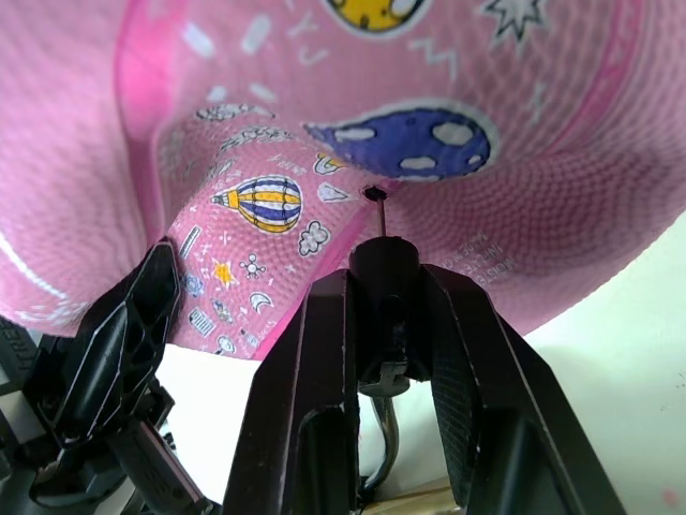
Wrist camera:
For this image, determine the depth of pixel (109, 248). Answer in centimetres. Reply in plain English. The depth is 7.1 cm.
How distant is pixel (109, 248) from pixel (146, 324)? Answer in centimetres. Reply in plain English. That's roughly 7.5 cm.
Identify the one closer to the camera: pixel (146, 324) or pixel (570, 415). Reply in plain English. Closer: pixel (570, 415)
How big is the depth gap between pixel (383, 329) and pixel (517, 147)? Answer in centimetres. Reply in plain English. Looks like 2.1 cm.
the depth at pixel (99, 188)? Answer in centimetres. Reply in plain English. Pixel (99, 188) sits about 6.2 cm away.
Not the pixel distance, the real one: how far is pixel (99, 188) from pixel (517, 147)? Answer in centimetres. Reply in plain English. Best guess: 6.3 cm.
